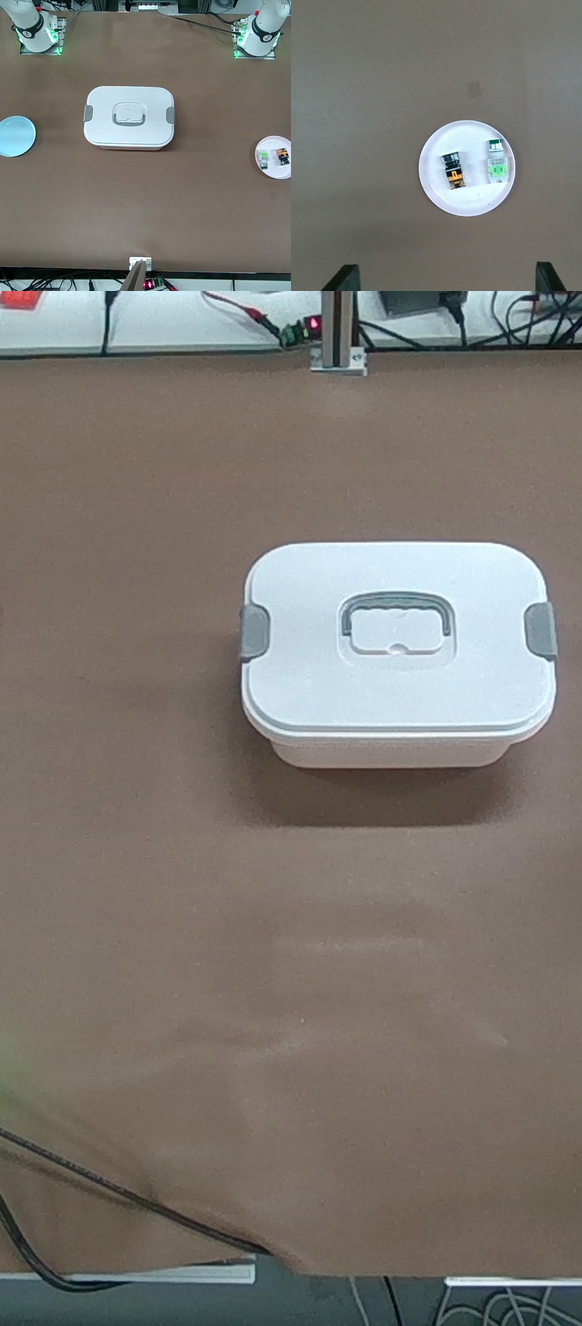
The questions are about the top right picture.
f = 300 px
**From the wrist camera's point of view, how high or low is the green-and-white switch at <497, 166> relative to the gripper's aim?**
Up by 1.2 cm.

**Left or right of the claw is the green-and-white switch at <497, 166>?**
Right.

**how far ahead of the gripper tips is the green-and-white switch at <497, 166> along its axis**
Approx. 39.4 cm.

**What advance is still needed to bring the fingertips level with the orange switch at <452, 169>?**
Approx. 39.3 cm.

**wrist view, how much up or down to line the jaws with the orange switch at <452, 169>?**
Up by 0.6 cm.

